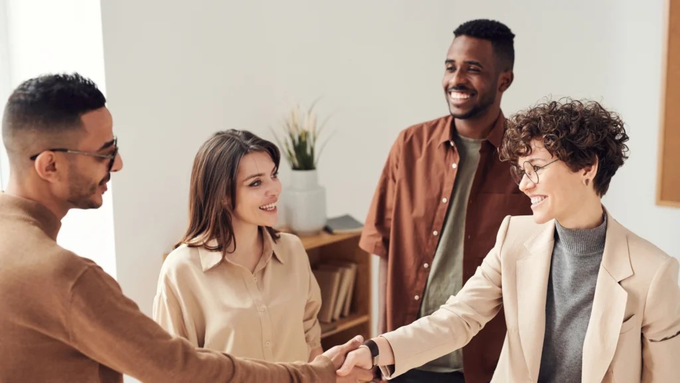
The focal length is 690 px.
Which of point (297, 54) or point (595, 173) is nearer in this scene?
point (595, 173)

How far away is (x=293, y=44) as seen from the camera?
3.71 m

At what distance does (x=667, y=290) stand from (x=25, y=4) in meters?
2.81

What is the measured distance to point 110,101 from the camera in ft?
9.50

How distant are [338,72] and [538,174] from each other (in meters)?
2.28

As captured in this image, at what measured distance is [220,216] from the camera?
2168 millimetres

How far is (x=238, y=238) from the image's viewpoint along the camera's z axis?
2.23 m

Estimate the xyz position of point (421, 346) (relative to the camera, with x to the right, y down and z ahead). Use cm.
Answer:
(25, 47, 209)

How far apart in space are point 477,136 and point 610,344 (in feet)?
3.10

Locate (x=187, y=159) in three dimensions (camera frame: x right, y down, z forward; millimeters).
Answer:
(-726, -150, 3266)

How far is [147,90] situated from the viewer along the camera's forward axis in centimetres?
304

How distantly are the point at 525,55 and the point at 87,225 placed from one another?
2472mm

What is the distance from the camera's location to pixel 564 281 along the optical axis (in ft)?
6.33

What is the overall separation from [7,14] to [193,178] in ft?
5.27

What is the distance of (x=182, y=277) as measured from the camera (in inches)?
83.0

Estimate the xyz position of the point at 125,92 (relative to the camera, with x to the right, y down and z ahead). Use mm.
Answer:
(-923, -424, 2947)

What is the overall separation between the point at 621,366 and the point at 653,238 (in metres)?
1.74

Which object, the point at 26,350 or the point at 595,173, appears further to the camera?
the point at 595,173

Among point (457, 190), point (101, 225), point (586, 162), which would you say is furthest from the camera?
point (101, 225)

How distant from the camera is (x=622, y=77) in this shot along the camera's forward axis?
3.39 meters

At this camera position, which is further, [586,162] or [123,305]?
[586,162]

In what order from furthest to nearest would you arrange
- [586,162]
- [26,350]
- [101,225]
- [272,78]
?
[272,78]
[101,225]
[586,162]
[26,350]

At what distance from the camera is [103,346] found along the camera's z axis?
1.48 meters
